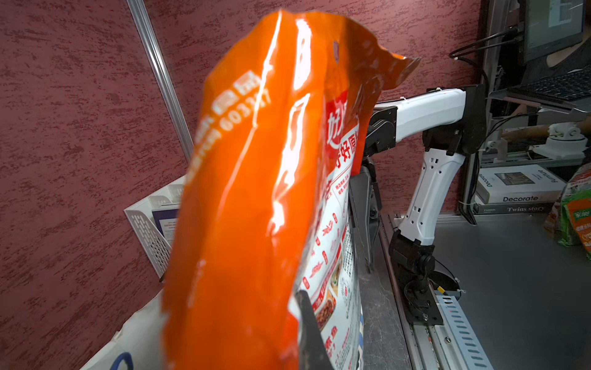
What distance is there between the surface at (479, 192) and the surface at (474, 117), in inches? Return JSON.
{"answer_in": 19.1}
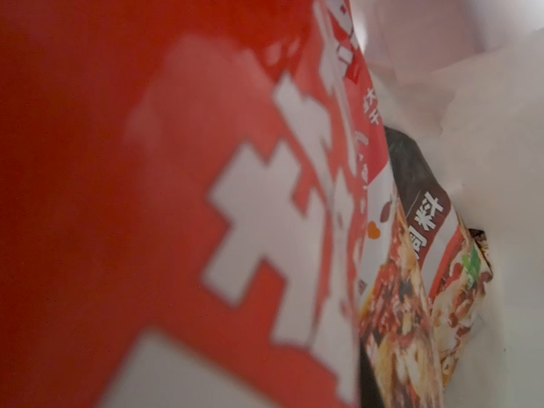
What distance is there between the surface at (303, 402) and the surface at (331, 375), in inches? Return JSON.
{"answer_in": 0.3}
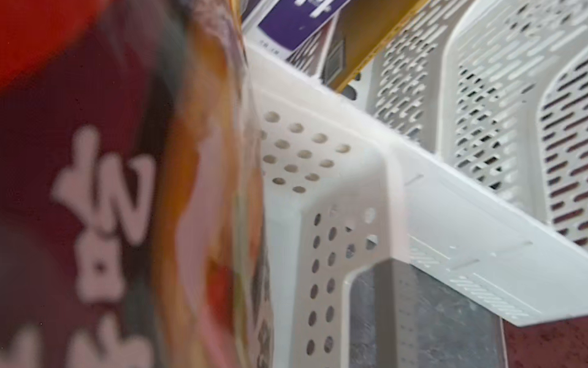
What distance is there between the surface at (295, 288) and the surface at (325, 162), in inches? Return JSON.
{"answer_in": 3.0}
